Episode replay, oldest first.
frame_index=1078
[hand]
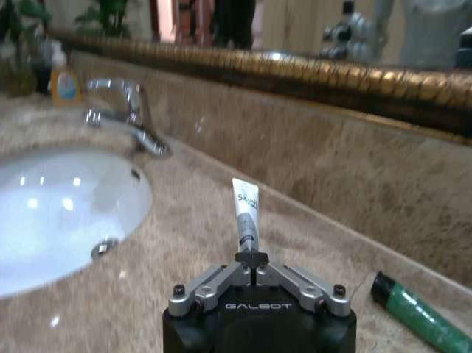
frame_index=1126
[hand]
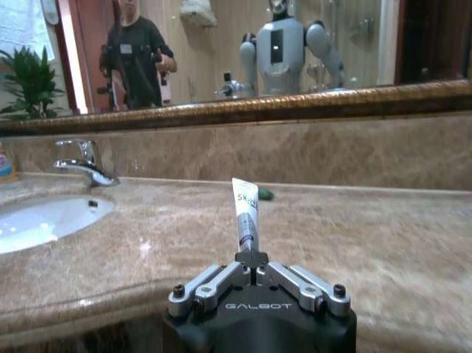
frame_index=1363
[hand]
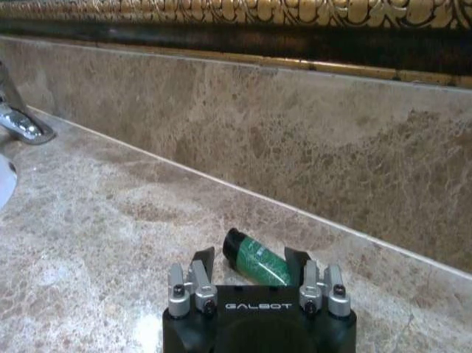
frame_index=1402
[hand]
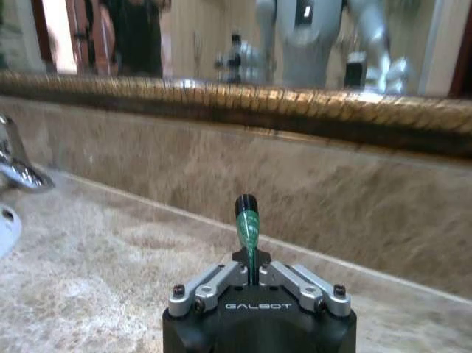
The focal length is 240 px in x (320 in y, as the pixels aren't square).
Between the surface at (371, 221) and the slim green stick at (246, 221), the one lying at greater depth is the surface at (371, 221).
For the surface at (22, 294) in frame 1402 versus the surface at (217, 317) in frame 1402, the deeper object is the surface at (22, 294) in frame 1402.
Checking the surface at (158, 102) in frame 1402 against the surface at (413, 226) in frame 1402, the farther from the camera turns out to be the surface at (158, 102) in frame 1402.
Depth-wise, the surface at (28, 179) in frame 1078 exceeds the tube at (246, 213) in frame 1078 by 23.0 cm.
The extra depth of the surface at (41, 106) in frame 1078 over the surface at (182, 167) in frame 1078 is 30.5 cm.
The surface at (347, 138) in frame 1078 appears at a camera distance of 32.3 cm.
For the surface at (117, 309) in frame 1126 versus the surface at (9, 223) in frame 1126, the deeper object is the surface at (9, 223) in frame 1126.
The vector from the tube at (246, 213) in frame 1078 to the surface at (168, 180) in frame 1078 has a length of 25.2 cm.
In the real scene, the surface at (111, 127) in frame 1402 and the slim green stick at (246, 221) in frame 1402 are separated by 36.1 cm, point to point.
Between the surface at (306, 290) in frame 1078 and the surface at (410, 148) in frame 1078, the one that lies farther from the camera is the surface at (410, 148) in frame 1078.
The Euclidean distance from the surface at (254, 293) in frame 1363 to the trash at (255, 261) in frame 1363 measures 7.5 cm.
